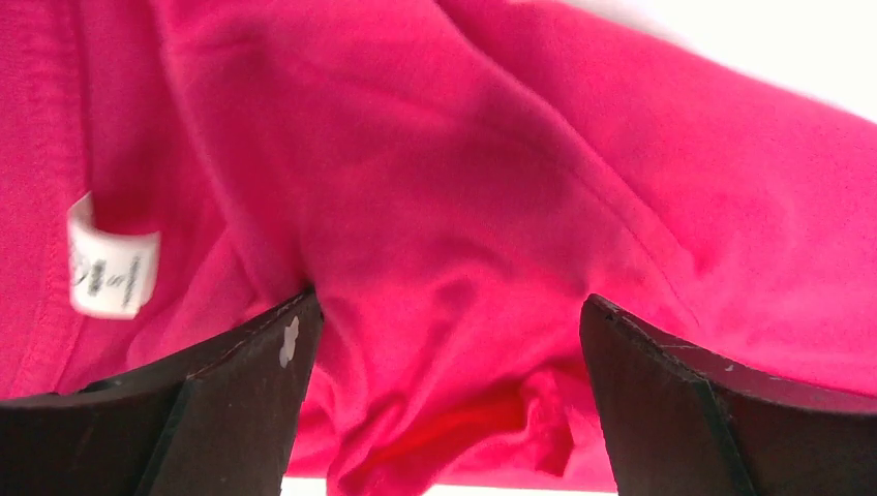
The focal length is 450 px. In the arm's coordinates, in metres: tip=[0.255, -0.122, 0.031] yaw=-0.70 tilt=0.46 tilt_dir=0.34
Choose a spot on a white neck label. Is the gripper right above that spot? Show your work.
White neck label: pixel (110, 271)
Going straight down, the gripper lands at: (444, 302)
Gap right in the picture ~ -0.090 m
Gap up in the picture ~ 0.028 m
Picture right, in the arm's axes = (cos(yaw), sin(yaw)) = (cos(-0.70), sin(-0.70)) = (0.765, -0.644)
Picture up, in the arm's axes = (-sin(yaw), cos(yaw)) = (0.644, 0.765)
Move = gap right * picture right + gap up * picture up = -0.090 * (0.765, -0.644) + 0.028 * (0.644, 0.765) = (-0.051, 0.079) m
Goal = tip + move = (0.255, -0.122) + (-0.051, 0.079) = (0.204, -0.043) m
Distance to move = sqrt((-0.051)**2 + 0.079**2) = 0.094 m
Lined up (within 0.02 m)? 0.094 >= 0.02, so no
